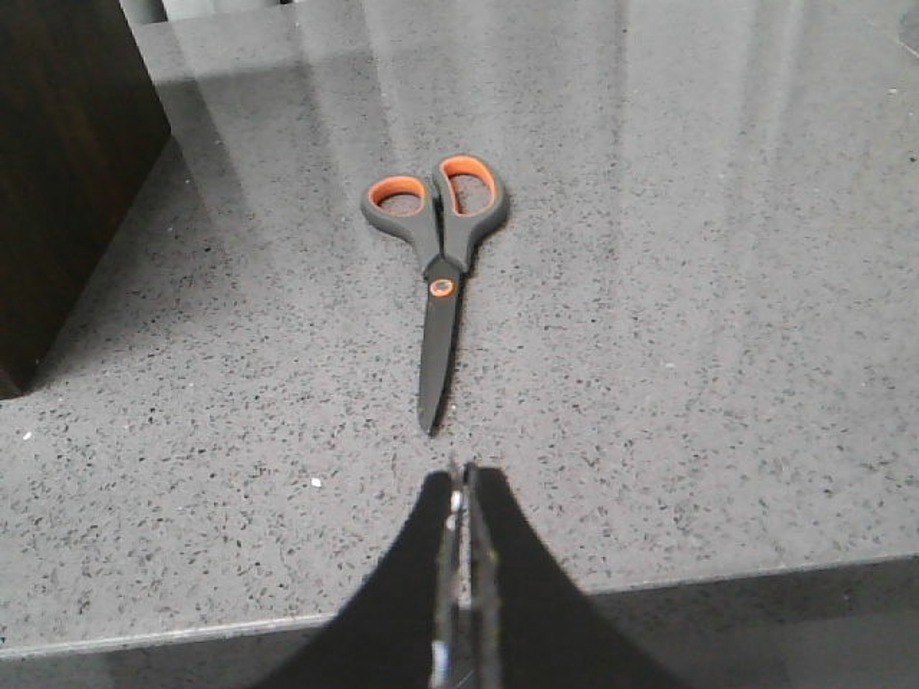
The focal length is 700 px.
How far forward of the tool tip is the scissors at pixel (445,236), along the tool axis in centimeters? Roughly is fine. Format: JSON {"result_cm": 25}
